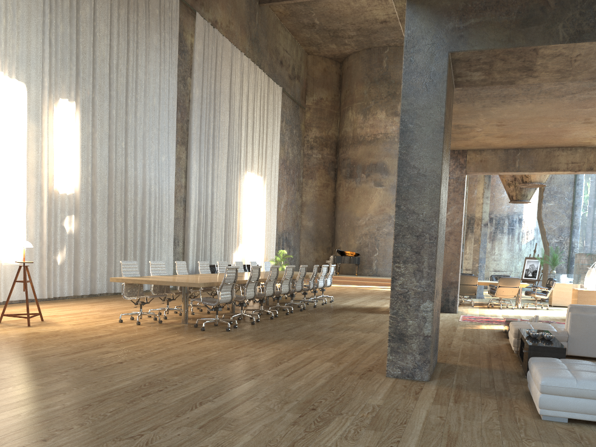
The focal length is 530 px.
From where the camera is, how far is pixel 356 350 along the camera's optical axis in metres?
6.88

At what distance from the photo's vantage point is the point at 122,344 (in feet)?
21.8

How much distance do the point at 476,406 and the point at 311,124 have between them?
25.3 m

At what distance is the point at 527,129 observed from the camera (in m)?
10.6

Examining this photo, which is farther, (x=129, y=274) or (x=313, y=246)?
(x=313, y=246)

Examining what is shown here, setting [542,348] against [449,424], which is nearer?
[449,424]

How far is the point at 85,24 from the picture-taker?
12.9m

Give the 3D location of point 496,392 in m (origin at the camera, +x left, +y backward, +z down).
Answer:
(-1.90, -4.90, 1.60)

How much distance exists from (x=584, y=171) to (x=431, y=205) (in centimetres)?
826

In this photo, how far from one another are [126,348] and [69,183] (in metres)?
6.98

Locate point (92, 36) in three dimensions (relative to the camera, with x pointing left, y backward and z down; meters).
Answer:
(4.75, -13.07, -4.28)

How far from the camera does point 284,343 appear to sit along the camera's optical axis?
7244mm

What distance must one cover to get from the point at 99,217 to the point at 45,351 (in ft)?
24.8

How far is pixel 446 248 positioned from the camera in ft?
41.8

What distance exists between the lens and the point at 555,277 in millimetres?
47236

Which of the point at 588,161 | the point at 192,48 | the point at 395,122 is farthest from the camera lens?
the point at 395,122

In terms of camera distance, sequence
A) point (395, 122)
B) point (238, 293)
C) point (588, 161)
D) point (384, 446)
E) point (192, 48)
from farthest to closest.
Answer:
point (395, 122), point (192, 48), point (238, 293), point (588, 161), point (384, 446)

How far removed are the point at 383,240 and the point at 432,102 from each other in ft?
70.7

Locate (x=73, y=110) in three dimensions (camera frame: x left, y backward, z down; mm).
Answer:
(5010, -12390, -2486)

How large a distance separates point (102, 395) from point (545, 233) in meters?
17.0

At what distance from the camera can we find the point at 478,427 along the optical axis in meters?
3.81

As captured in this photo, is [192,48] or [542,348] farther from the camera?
[192,48]

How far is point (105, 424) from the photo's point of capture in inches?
140
